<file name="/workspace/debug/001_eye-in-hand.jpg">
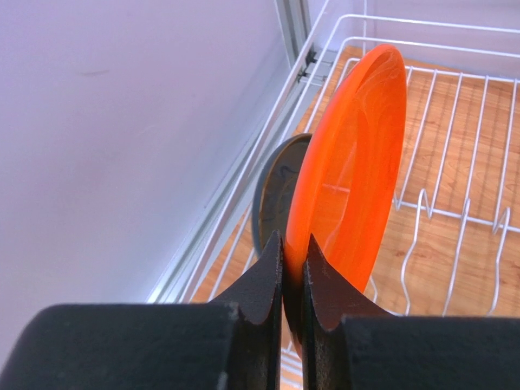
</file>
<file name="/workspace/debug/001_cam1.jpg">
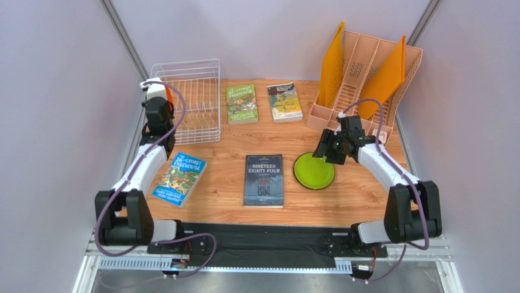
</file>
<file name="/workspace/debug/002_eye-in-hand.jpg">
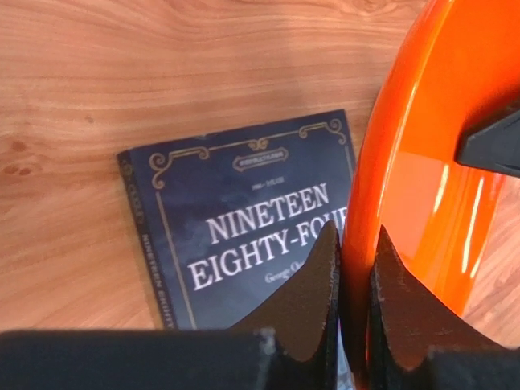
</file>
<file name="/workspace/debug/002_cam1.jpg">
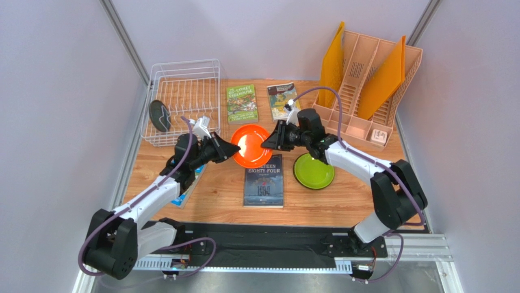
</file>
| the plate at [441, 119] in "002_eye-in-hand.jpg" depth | 17.9 cm. |
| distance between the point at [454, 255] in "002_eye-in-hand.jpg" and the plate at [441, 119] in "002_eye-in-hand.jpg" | 7.0 cm. |
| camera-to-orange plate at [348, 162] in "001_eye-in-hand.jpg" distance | 18.6 cm. |
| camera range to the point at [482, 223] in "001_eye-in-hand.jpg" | 33.4 cm. |
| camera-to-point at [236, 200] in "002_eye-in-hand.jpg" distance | 29.3 cm. |
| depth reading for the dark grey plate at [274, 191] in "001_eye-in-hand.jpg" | 28.9 cm. |
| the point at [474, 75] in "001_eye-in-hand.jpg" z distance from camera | 42.2 cm. |
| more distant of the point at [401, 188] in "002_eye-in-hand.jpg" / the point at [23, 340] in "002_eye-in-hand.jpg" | The point at [401, 188] in "002_eye-in-hand.jpg". |
